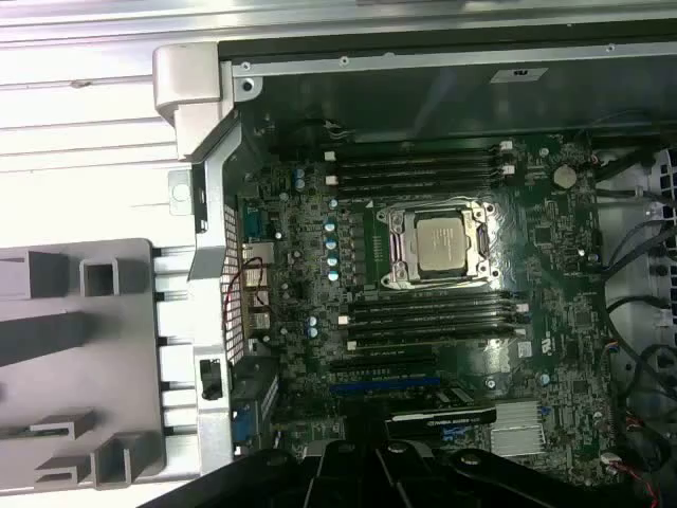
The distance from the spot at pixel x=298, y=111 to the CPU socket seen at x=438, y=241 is 15.8 cm.
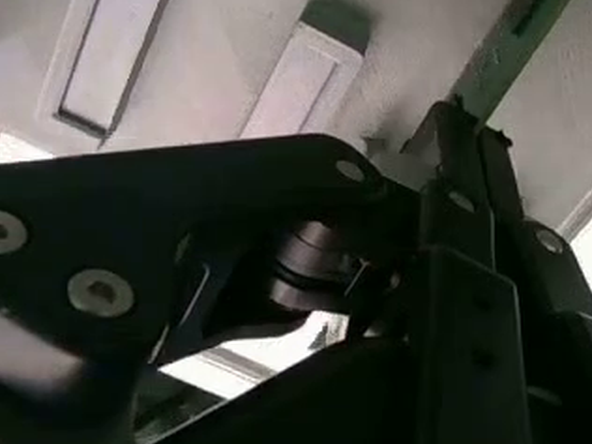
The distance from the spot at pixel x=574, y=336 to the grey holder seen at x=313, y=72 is 10.0 cm.
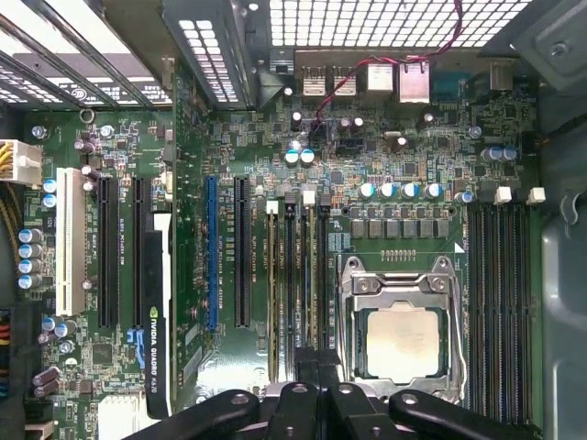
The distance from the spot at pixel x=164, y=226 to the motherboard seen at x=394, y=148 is 14.3 cm.
